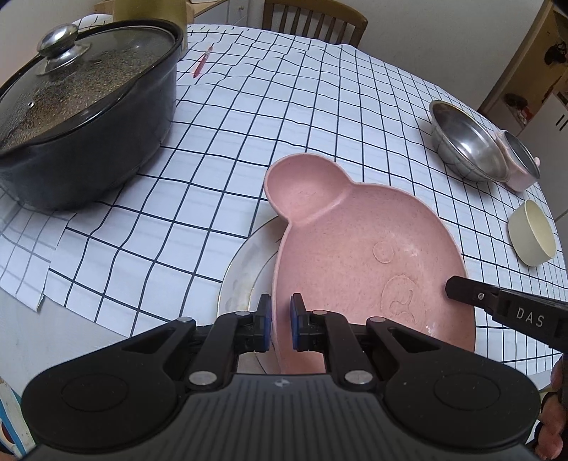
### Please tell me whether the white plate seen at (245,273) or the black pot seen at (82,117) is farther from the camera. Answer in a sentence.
Looking at the white plate seen at (245,273) and the black pot seen at (82,117), the one further back is the white plate.

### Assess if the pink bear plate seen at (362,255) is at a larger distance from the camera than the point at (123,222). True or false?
False

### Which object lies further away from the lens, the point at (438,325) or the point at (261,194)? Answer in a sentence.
Between the point at (438,325) and the point at (261,194), the object deeper in the scene is the point at (261,194).

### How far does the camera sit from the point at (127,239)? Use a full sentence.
The camera's distance to the point at (127,239) comes out to 23 cm.

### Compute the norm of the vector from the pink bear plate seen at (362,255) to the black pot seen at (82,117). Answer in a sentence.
The actual distance between the pink bear plate seen at (362,255) and the black pot seen at (82,117) is close to 24 cm.

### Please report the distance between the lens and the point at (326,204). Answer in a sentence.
From where the picture was taken, the point at (326,204) is about 21 cm away.

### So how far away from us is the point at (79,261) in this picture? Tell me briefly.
The point at (79,261) sits 21 cm from the camera.

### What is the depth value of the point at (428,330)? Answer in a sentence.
The distance from the camera to the point at (428,330) is 19 cm.

